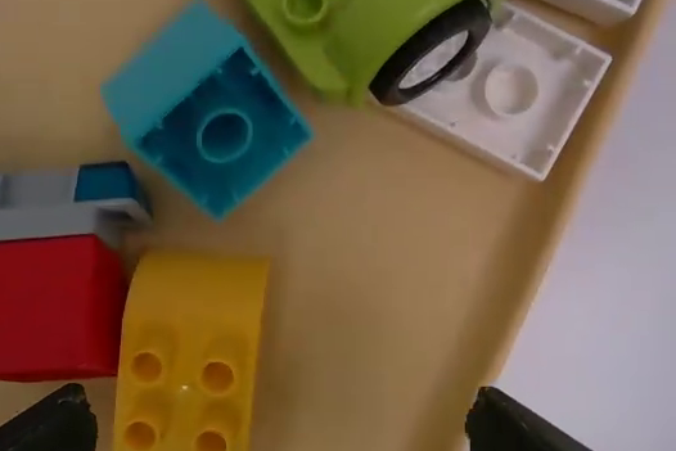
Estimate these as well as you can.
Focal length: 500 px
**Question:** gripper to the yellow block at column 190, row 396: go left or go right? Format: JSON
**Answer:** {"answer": "left"}

